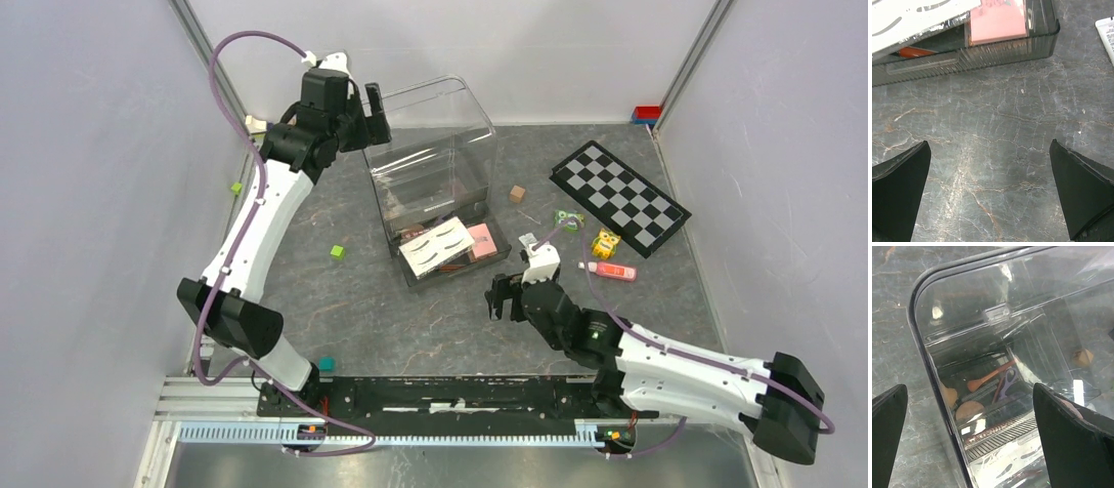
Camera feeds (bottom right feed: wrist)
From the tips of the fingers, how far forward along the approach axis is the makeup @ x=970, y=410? Measured along the approach axis, the fingertips are short of the makeup @ x=970, y=410 by 12.1 centimetres.
